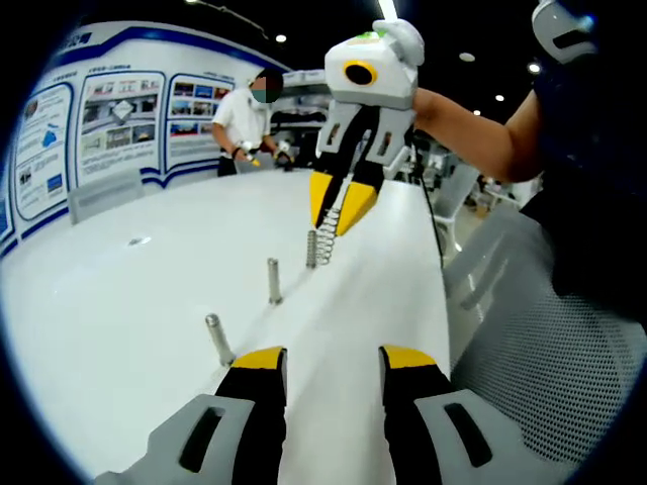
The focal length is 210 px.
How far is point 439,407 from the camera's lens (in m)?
0.05

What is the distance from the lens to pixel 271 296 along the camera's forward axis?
23.9cm

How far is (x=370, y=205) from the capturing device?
17.3 cm

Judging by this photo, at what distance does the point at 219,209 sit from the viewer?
1.826 feet

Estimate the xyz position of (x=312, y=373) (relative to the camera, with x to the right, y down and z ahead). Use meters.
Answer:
(-0.014, 0.111, 0.167)

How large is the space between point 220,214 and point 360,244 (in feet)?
1.23

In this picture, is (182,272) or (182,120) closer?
(182,272)

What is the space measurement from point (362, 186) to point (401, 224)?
1.460ft

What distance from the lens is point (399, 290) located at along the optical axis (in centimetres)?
29.3

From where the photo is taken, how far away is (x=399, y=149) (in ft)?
0.51

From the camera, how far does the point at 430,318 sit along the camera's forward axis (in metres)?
0.24

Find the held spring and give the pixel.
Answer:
(321, 244)

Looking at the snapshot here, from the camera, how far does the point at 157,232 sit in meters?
0.38

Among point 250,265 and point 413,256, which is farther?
point 413,256

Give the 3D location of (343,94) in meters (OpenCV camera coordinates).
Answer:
(0.013, -0.140, 0.159)

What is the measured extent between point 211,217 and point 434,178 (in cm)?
439.9

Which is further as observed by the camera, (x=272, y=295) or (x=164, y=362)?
(x=272, y=295)

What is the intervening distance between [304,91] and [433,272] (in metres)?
2.79
